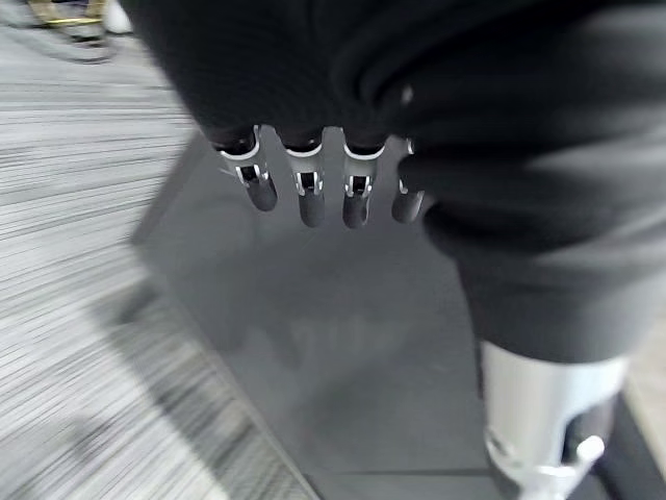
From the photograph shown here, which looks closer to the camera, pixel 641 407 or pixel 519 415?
pixel 519 415

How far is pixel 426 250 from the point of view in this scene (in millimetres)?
236

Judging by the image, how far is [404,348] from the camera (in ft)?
0.909

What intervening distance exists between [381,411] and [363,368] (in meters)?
0.050

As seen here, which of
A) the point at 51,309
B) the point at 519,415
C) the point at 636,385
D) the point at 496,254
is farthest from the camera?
the point at 51,309

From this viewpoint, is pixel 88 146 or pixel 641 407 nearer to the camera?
pixel 641 407

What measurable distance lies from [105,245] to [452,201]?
640 mm

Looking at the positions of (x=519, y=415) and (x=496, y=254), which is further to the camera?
(x=519, y=415)

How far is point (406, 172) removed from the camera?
74mm

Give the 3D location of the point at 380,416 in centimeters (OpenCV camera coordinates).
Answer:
(4.2, 14.4, 32.1)

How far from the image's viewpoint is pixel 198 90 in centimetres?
7.0

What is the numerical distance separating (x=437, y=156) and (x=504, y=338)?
1.77 inches

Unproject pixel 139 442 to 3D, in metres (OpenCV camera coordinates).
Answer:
(-0.291, 0.250, 0.476)

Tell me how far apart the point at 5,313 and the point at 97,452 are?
22.3cm

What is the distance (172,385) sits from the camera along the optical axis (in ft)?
1.757

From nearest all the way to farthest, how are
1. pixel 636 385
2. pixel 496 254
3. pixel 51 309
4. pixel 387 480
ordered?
pixel 496 254, pixel 636 385, pixel 387 480, pixel 51 309

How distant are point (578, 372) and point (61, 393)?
579 millimetres

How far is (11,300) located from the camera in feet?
1.436

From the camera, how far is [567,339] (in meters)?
0.067

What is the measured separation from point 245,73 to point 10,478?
0.555 meters

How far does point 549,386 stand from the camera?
7.6 cm

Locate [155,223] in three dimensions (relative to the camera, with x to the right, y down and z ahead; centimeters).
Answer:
(-23.1, -6.1, 40.8)

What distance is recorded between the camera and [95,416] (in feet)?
1.483
